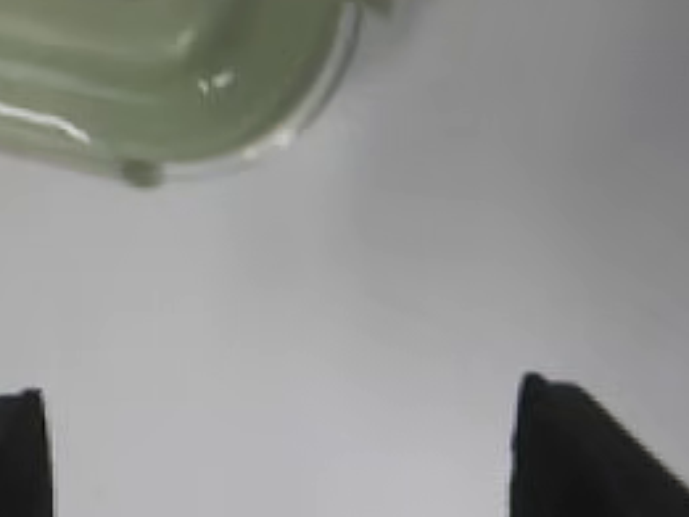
Q1. How far back from the lens is pixel (x=186, y=278)?
A1. About 25 cm.

Q2. Find the depth of pixel (x=307, y=59).
A2. About 19 cm.

Q3. Estimate depth: pixel (x=236, y=154).
A3. About 19 cm.

Q4. How far from the camera would you say pixel (x=289, y=207) is?
A4. About 24 cm.

Q5. Camera distance of pixel (x=405, y=296)?
A5. About 24 cm.

